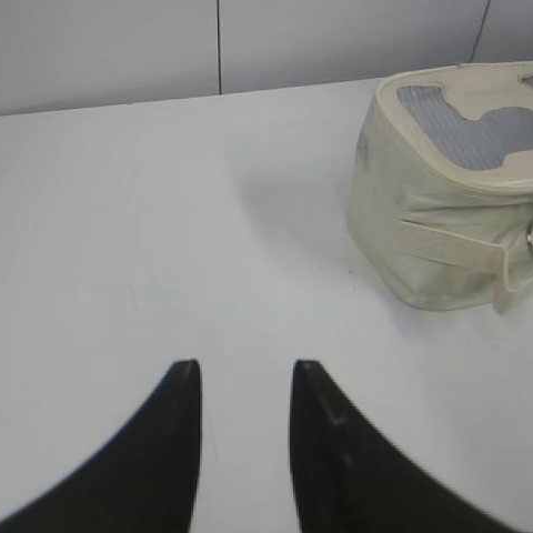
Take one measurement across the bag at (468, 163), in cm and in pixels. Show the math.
Physical span ≈ 20.1 cm
Edges: (468, 64), (468, 307)
Span in the image = 307 - 64 = 243 px
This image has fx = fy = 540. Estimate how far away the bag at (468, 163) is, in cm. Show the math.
Depth = focal length × physical span / span in the image = 540 × 20.1 / 243 = 44.7 cm
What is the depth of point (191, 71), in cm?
72.3
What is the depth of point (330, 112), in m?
0.69
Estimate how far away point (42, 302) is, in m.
0.47
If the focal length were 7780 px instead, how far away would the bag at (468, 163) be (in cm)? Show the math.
Depth = focal length × physical span / span in the image = 7780 × 20.1 / 243 = 643.5 cm
